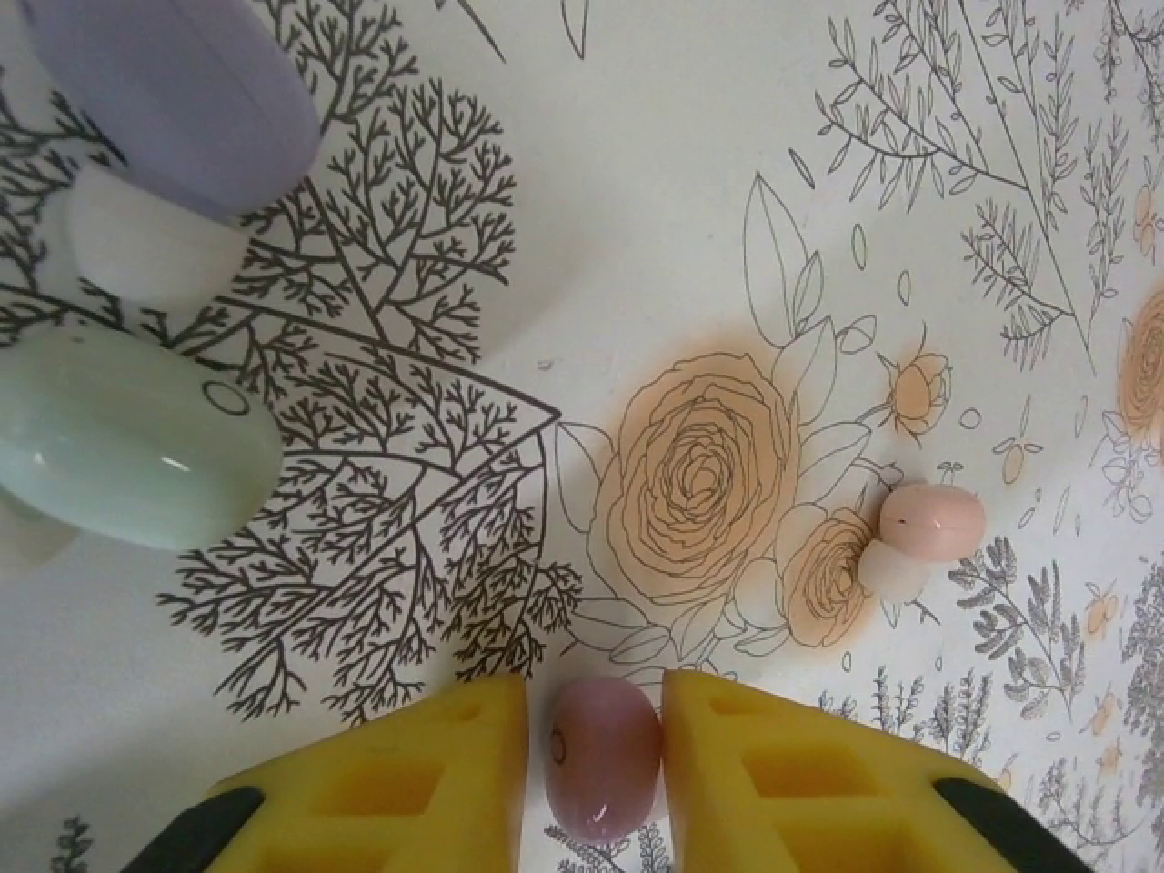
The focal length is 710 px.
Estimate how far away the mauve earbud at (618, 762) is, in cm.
9.1
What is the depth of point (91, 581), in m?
0.064
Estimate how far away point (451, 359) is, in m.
0.080
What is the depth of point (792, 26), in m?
0.099
